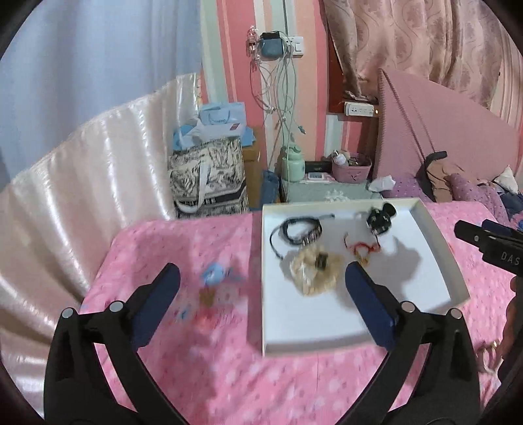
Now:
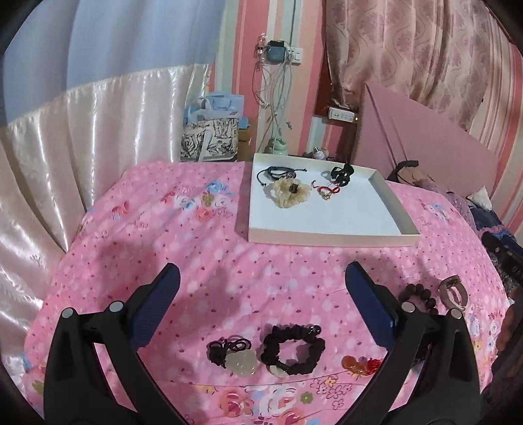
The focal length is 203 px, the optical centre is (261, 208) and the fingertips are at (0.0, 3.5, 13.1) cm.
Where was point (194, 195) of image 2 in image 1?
[190, 293]
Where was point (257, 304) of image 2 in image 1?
out of view
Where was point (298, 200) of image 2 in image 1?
[328, 284]
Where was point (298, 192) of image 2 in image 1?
[327, 269]
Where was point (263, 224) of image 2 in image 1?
[283, 332]
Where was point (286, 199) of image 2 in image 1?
[312, 283]
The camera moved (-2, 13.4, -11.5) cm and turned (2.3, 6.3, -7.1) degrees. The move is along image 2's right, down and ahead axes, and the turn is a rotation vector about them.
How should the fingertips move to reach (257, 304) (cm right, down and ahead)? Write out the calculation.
Same point in image 1: out of view, so can't triangulate
Depth ≈ 22.5 cm
Right of the camera ≈ -0.4 cm
Down from the camera ≈ 11.6 cm
From the fingertips = (right, down, depth) − fingertips = (-0.4, 11.6, 22.5) − (0.0, 3.5, 13.1) = (-0.4, 8.1, 9.4) cm
Would closing now pinch that exact spot? no
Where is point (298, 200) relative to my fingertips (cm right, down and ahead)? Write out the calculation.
Same point in image 1: (328, 284)
Lens distortion: small
Corrected for the turn = (328, 284) rotated by (-2.3, -6.3, 7.1) degrees = (295, 298)
Parallax in y = 298 − 200 = 98 px
Pixels from centre = 298 − 208 = 90 px
Depth = (focal length × move down − pixels from centre × move ahead) ÷ parallax = (203 × 13.4 − 90 × (-11.5)) ÷ 98 = (2720.2 − (-1035)) ÷ 98 = 3755.2 ÷ 98 = 38.3 cm
Right of the camera ≈ 7.3 cm
Down from the camera ≈ -1.6 cm
From the fingertips = (right, down, depth) − fingertips = (7.3, -1.6, 38.3) − (0.0, 3.5, 13.1) = (7.3, -5.1, 25.2) cm
Would closing now pinch that exact spot? no
